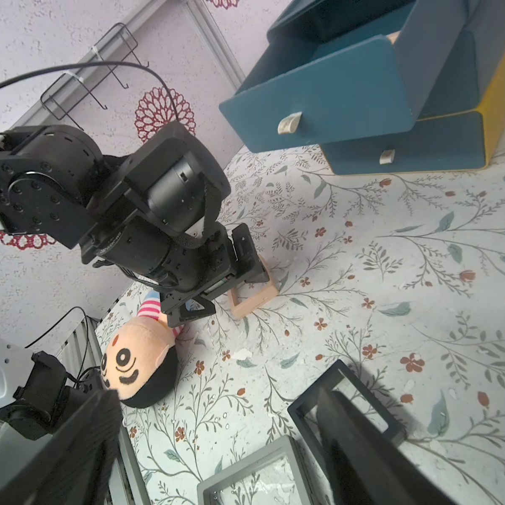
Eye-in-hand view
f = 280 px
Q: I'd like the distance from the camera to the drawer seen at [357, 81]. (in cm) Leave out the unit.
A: 20
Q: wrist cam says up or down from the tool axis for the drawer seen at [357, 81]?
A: up
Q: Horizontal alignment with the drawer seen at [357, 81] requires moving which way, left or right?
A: right
